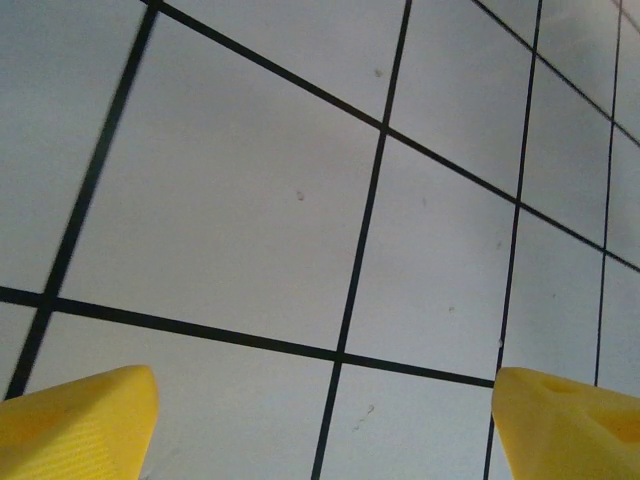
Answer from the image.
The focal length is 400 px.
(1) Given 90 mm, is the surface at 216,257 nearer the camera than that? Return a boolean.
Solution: false
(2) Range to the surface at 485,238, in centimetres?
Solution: 20.5
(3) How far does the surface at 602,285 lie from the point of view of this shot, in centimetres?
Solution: 26.4
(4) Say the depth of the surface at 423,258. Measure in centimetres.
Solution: 18.2
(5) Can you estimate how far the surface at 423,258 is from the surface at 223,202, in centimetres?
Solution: 9.5
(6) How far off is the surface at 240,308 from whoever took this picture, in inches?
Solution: 5.4
